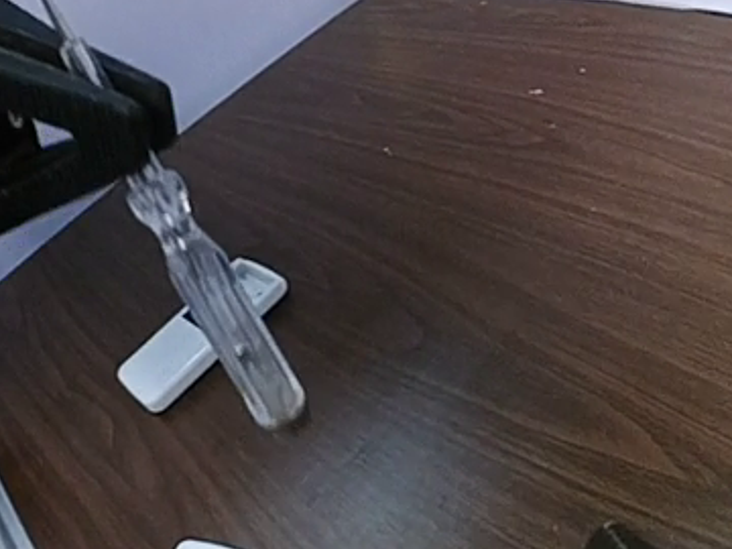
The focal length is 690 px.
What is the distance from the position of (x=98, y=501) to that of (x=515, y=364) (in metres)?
0.274

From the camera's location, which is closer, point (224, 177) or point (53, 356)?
point (53, 356)

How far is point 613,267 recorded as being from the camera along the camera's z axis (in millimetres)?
412

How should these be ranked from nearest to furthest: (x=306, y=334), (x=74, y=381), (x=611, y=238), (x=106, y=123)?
1. (x=106, y=123)
2. (x=611, y=238)
3. (x=306, y=334)
4. (x=74, y=381)

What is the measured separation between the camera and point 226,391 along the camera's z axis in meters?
0.446

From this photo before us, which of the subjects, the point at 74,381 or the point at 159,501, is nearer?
the point at 159,501

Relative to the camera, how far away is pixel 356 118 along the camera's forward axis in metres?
0.634

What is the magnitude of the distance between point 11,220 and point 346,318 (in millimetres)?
327

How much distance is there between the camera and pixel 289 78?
745mm

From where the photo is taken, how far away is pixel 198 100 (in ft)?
2.640

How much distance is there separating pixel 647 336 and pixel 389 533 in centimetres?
17.7

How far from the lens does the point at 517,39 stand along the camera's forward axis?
64.5cm

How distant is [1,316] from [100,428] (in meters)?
0.232

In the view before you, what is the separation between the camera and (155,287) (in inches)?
21.77

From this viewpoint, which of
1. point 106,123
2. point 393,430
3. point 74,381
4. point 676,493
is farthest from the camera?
point 74,381

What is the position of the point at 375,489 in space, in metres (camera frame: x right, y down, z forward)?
(0.007, 0.115, 0.361)

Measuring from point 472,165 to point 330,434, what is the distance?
0.244 metres

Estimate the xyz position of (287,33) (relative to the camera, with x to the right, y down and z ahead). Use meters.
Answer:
(-0.100, -0.318, 0.869)

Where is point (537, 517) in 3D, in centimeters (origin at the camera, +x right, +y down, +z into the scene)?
(8.6, 11.9, 32.0)

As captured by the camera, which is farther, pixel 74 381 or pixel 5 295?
pixel 5 295

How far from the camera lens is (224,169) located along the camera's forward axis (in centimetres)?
65.3

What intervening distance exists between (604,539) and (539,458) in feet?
0.847

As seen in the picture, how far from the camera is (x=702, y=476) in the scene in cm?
30.2
